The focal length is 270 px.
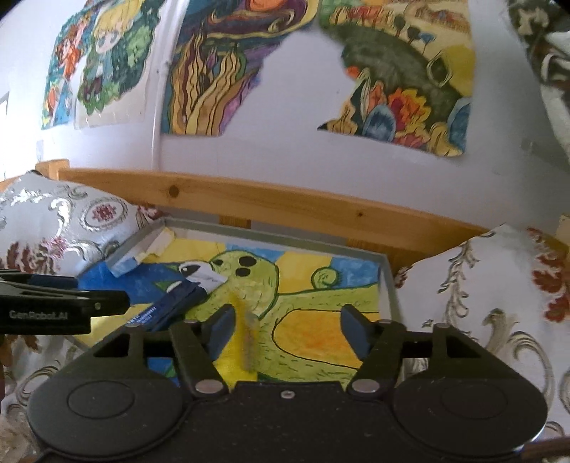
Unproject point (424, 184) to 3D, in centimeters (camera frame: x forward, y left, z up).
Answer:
(37.8, -21.8, 9.7)

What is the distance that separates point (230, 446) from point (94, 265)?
0.360 metres

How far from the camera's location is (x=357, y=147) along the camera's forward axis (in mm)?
384

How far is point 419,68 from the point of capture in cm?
31.2

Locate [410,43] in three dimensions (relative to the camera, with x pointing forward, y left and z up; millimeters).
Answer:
(297, -194, 318)

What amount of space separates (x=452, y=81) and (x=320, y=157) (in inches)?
10.40

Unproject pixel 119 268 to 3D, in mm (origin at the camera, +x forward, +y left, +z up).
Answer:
(308, 228, -32)

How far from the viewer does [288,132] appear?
39.8 centimetres

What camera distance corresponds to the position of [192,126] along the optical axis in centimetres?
41.9

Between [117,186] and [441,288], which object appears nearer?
[441,288]

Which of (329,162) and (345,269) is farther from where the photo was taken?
(329,162)

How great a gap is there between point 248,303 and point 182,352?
239 mm

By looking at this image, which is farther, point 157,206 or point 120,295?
point 157,206

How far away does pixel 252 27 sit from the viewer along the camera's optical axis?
1.111 ft

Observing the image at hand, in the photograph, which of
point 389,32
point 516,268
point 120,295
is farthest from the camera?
point 389,32

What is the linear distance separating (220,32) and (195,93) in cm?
12.6

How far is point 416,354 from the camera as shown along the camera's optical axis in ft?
0.260

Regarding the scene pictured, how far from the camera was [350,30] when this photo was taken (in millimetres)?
312

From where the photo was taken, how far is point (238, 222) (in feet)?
1.288

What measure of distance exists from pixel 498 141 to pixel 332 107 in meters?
0.294

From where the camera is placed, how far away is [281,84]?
37.1cm

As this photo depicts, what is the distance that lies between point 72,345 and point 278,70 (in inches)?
19.25

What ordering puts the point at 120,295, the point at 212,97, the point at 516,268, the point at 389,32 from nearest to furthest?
the point at 120,295 < the point at 516,268 < the point at 389,32 < the point at 212,97
